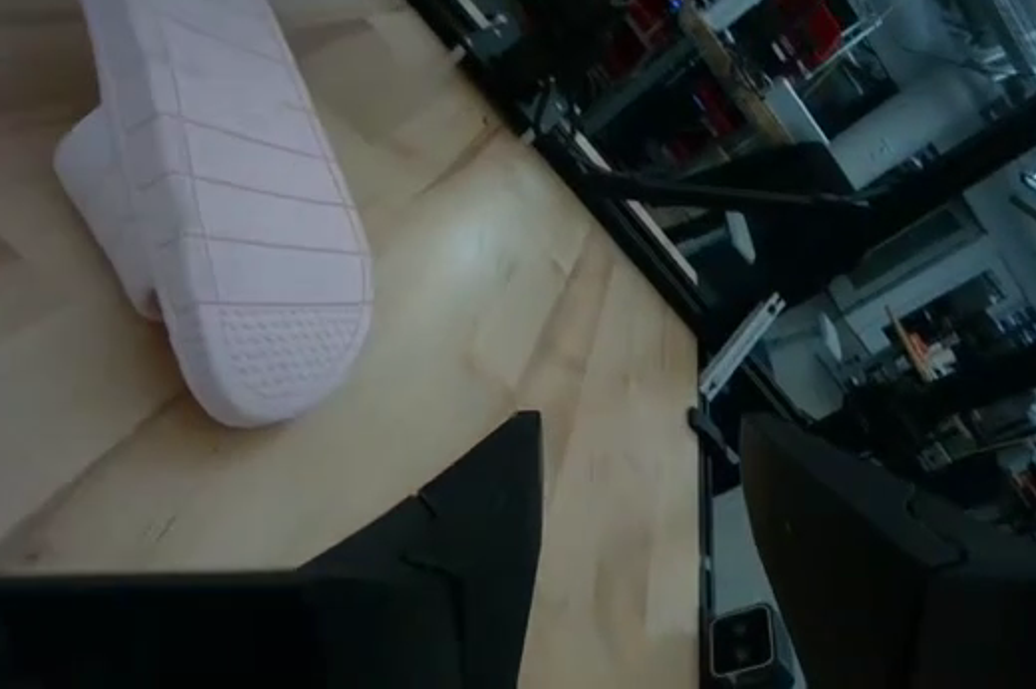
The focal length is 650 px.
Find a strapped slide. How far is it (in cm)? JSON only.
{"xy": [198, 172], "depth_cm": 23.2}
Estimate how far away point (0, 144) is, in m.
0.24
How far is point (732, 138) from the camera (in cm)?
320.7
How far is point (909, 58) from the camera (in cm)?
411.7
